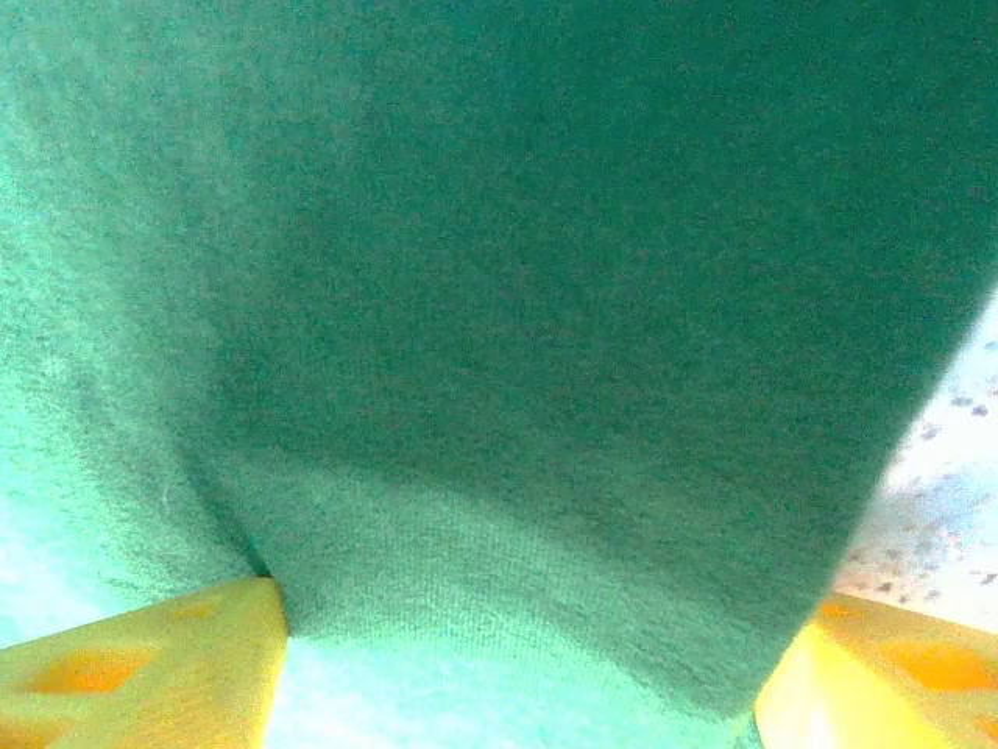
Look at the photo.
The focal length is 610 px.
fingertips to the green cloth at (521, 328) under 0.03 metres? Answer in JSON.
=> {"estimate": false}
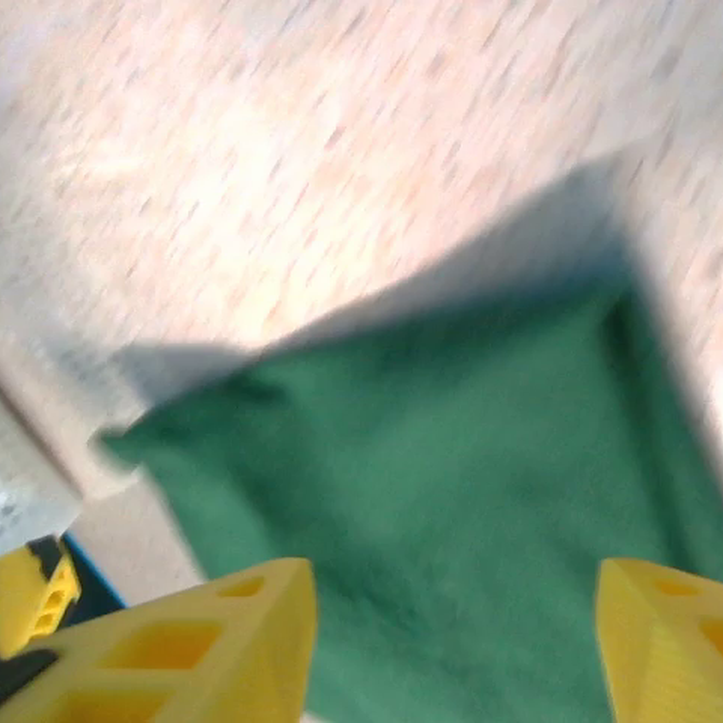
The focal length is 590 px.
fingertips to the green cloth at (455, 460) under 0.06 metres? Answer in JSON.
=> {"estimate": false}
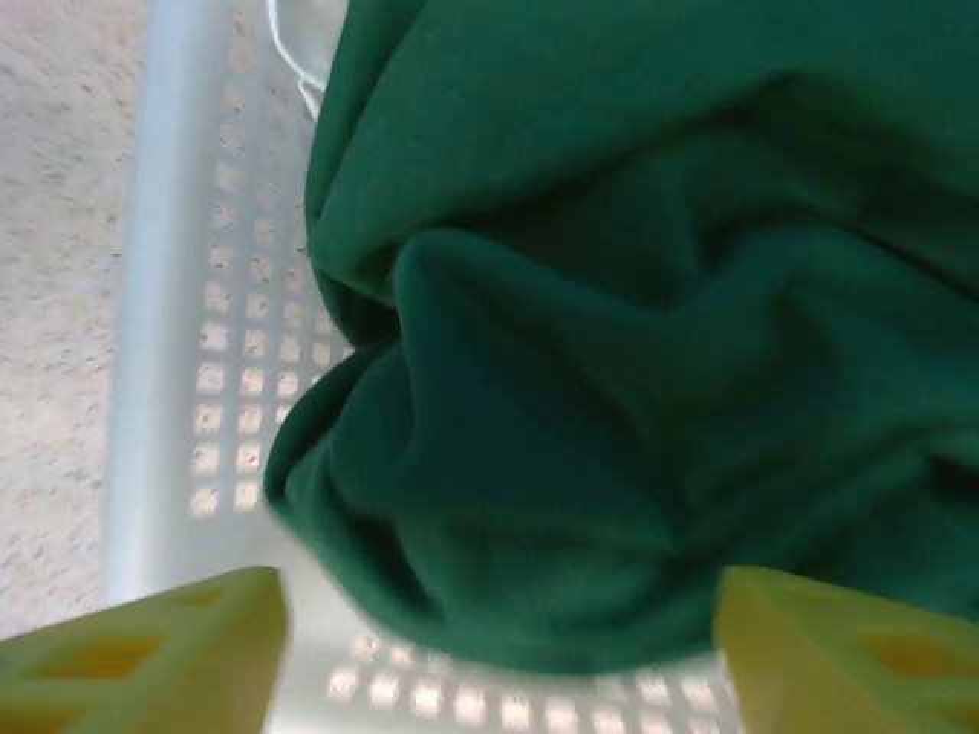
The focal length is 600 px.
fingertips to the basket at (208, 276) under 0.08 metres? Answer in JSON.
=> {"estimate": false}
